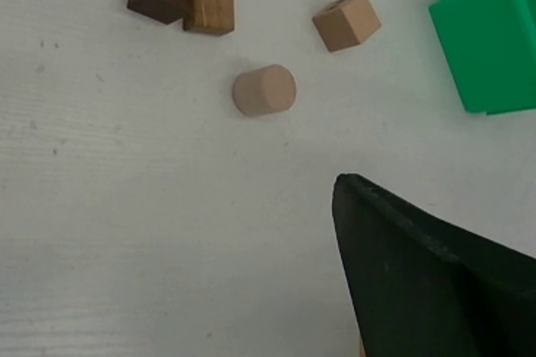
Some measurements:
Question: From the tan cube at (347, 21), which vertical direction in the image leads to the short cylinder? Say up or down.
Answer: Down

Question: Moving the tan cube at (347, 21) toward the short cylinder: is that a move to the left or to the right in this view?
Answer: Left

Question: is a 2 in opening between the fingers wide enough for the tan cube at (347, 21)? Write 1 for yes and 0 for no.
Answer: 1

